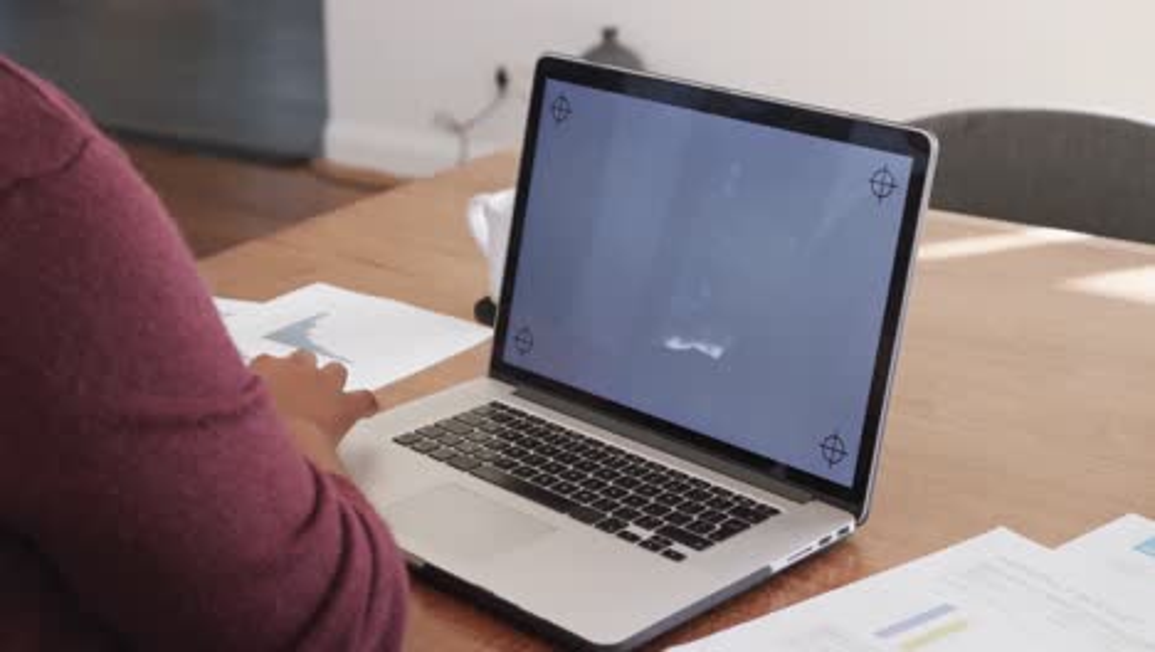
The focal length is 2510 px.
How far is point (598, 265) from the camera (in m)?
1.683
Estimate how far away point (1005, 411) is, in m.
1.753
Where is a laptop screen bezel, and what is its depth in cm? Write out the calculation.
Position in the image: (771, 119)
Opposite edges: (554, 55), (874, 455)
Apparent size = √((874 − 554)² + (455 − 55)²) = 512 px
Real size ≈ 32.4 cm
Distance from the camera = focal length × real size / apparent size = 2510 × 32.4 / 512 = 158.8 cm
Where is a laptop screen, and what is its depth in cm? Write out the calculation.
Position in the image: (707, 272)
Opposite edges: (529, 169), (874, 366)
Apparent size = √((874 − 529)² + (366 − 169)²) = 397 px
Real size ≈ 25.7 cm
Distance from the camera = focal length × real size / apparent size = 2510 × 25.7 / 397 = 162.5 cm
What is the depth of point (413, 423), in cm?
168.6
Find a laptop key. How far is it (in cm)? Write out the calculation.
Position in the image: (529, 490)
Opposite edges: (475, 470), (586, 514)
Apparent size = √((586 − 475)² + (514 − 470)²) = 119 px
Real size ≈ 7.6 cm
Distance from the camera = focal length × real size / apparent size = 2510 × 7.6 / 119 = 160.3 cm
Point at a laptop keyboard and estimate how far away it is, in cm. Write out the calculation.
Position in the image: (591, 482)
Opposite edges: (398, 438), (768, 517)
Apparent size = √((768 − 398)² + (517 − 438)²) = 378 px
Real size ≈ 24.0 cm
Distance from the camera = focal length × real size / apparent size = 2510 × 24.0 / 378 = 159.4 cm
